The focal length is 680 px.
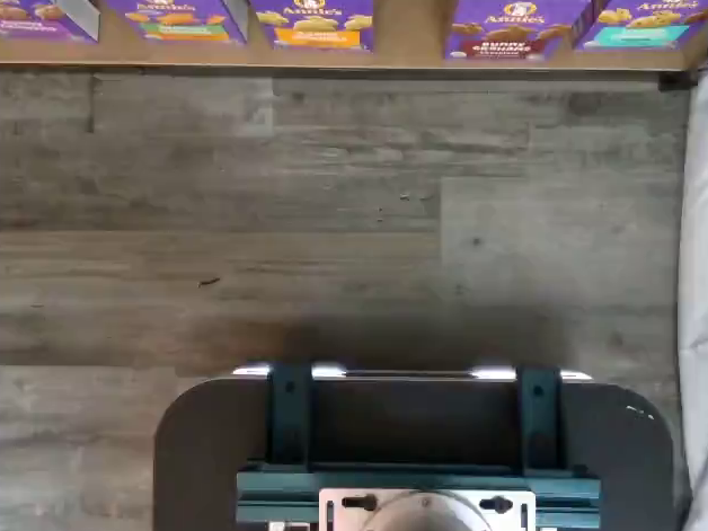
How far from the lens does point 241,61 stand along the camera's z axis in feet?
3.075

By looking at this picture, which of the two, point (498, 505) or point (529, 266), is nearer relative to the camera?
point (498, 505)

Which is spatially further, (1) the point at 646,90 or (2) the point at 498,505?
(1) the point at 646,90

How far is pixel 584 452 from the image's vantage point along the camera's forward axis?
0.647 meters

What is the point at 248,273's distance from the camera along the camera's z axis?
1.003 metres

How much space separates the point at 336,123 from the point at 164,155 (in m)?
0.257

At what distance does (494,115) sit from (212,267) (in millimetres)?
469

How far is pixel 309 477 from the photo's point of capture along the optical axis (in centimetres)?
58.8

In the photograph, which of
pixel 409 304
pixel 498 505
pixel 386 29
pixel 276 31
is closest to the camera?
pixel 498 505

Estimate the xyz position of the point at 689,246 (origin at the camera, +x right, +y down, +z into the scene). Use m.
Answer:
(0.471, -0.027, 0.955)

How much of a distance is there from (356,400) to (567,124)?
22.11 inches

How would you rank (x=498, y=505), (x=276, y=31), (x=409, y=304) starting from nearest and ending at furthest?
(x=498, y=505) < (x=276, y=31) < (x=409, y=304)

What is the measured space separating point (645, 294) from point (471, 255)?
256 mm

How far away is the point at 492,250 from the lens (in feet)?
3.249

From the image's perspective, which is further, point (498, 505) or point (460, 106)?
point (460, 106)

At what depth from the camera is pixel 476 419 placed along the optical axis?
0.652m

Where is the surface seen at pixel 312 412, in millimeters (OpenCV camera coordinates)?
(-40, 142, 658)

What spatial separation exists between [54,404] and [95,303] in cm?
16.0

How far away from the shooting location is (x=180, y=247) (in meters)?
1.007

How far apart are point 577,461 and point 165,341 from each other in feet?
2.015

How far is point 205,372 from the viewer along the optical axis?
3.289 feet

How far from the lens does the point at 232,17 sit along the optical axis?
2.747 ft

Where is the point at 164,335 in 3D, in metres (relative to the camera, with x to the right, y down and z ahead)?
(-0.279, 0.103, 1.006)
